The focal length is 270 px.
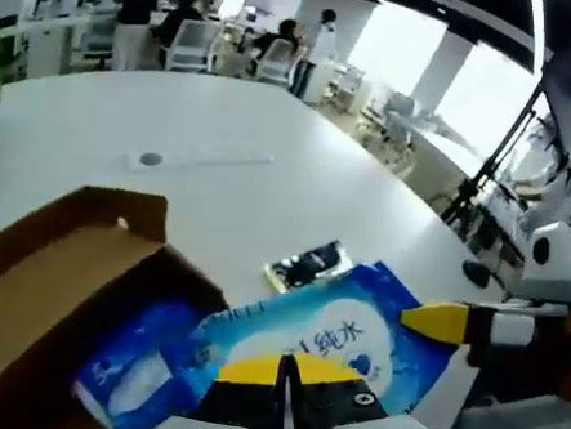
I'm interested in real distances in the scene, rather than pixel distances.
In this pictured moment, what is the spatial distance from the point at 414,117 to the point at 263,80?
7.711 ft

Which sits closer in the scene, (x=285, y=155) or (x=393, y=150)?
(x=285, y=155)

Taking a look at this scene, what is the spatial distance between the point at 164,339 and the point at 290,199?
0.345 m

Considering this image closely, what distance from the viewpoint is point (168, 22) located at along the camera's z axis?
1919 mm

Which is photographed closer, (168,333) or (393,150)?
(168,333)

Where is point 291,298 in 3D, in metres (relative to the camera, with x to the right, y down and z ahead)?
(0.004, 0.053, 0.167)

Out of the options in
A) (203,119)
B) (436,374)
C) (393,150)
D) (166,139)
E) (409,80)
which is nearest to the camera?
(436,374)

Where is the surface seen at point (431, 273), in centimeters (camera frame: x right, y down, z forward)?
(28.9, 11.4, 47.8)

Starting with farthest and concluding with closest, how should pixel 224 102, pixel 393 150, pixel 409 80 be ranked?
pixel 409 80
pixel 393 150
pixel 224 102

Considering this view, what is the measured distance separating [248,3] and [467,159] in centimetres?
335.0

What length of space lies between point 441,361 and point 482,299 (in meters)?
0.498

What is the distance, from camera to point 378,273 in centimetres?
18.9

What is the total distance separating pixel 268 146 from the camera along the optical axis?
61.2cm

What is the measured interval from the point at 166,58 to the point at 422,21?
4649mm

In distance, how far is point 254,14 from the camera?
3.028m

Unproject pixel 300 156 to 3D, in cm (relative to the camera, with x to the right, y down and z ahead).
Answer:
(3.6, -13.7, 63.7)

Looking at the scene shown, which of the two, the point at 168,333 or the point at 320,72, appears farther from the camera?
the point at 320,72

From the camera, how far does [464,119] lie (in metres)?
3.782

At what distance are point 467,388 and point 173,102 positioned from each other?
872 mm

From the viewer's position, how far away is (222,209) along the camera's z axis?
397mm

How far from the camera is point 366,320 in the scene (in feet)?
0.540

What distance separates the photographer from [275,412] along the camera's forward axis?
0.205 feet

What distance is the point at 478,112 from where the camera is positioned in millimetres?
3571
